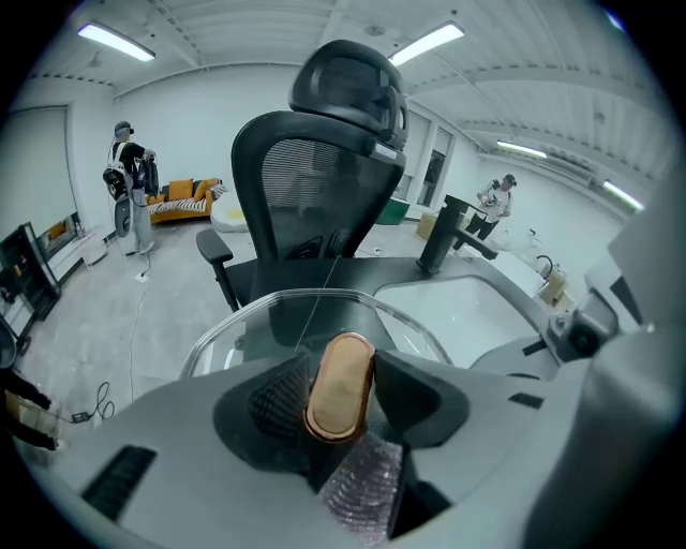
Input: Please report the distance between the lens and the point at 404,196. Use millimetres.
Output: 3855 millimetres
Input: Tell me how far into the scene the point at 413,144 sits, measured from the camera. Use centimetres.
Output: 303.6 centimetres
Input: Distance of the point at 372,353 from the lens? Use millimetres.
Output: 120 millimetres
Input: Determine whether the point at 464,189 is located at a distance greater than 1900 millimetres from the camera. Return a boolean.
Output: True
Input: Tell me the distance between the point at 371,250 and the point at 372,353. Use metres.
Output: 2.212 metres
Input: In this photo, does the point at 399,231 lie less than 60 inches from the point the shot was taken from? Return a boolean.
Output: False
